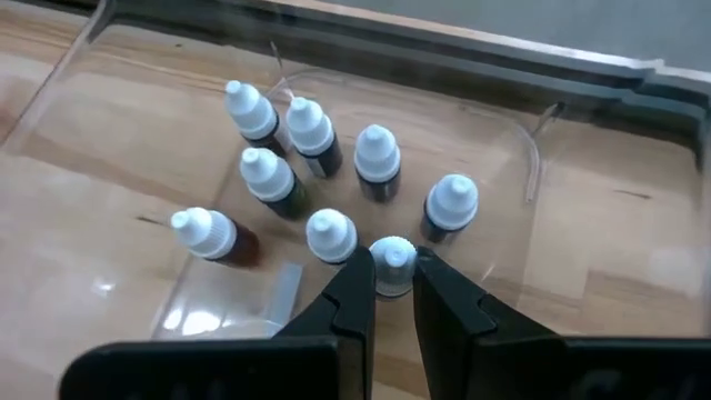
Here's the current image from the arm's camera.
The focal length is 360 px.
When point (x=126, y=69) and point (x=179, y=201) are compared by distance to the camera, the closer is point (x=179, y=201).
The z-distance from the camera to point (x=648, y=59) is 7 in.
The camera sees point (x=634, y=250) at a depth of 6 in.
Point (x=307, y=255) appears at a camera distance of 6 in.
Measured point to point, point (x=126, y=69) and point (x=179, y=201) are 4 in apart.
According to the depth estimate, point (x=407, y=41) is 7 in from the camera.
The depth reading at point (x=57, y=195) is 7 in.
